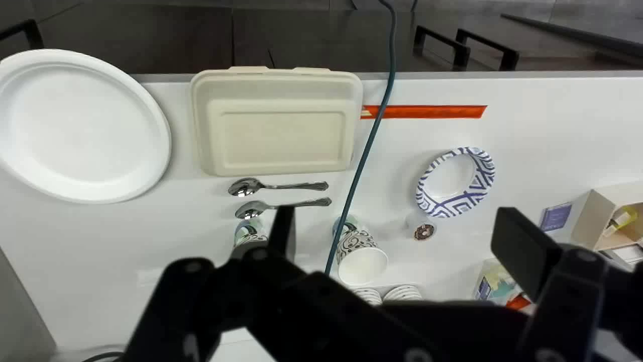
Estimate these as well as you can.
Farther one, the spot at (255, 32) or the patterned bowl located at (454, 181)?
That's the spot at (255, 32).

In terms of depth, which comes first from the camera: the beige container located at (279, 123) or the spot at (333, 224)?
The beige container located at (279, 123).

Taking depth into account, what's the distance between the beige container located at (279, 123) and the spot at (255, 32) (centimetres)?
They're about 46 centimetres apart.

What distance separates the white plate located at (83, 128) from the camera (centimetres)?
Approximately 50 centimetres.

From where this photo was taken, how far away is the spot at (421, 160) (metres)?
Approximately 0.65 metres.

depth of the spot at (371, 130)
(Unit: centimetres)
Looks like 56 centimetres.

